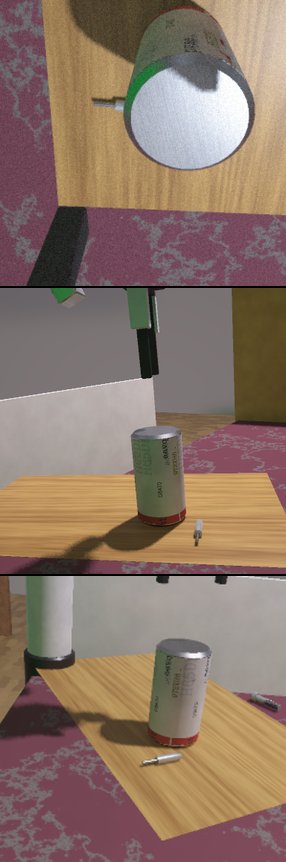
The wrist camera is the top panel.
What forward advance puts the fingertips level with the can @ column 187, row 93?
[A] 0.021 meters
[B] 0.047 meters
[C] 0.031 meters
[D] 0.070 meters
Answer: [D] 0.070 meters
